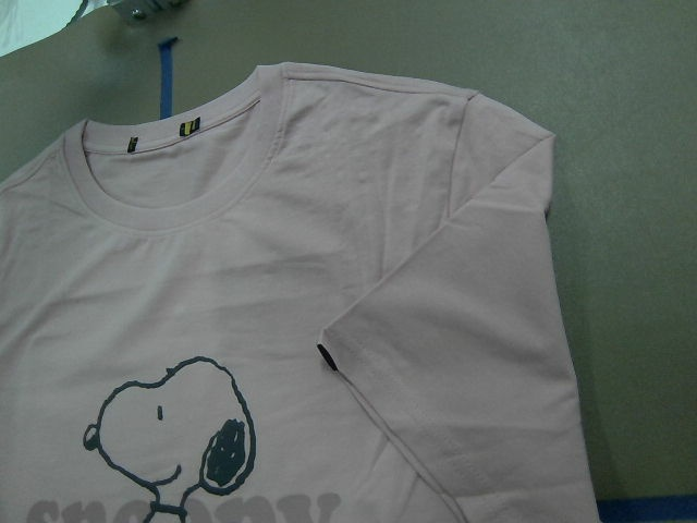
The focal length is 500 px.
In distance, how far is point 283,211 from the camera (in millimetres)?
318

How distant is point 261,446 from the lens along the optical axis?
282 mm

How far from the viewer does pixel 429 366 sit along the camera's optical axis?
263 millimetres

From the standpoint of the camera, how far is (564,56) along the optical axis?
287mm

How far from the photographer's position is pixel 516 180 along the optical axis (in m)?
0.273

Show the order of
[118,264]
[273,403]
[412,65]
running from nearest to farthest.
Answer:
[273,403], [412,65], [118,264]

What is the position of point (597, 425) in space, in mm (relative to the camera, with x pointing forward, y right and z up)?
(233, 115, -77)

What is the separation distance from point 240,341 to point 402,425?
0.109 metres

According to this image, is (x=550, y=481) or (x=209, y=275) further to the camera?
(x=209, y=275)

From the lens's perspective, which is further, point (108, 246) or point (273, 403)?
point (108, 246)

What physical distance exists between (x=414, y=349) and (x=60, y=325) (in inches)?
9.89

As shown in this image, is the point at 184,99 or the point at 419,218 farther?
the point at 184,99

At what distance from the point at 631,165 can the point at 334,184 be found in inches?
6.41

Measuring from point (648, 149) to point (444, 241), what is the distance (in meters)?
0.113

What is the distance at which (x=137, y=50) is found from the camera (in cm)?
40.0

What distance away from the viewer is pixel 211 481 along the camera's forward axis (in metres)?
0.286

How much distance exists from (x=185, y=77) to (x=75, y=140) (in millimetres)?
104

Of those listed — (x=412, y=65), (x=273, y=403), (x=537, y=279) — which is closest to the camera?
(x=537, y=279)

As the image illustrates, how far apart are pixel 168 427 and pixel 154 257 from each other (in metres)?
0.112

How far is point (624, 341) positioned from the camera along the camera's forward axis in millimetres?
239

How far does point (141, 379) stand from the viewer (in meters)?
0.319

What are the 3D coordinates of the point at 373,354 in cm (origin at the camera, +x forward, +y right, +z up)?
(27.3, 1.3, -5.1)

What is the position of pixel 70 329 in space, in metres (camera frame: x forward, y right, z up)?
(0.348, -0.193, -0.048)
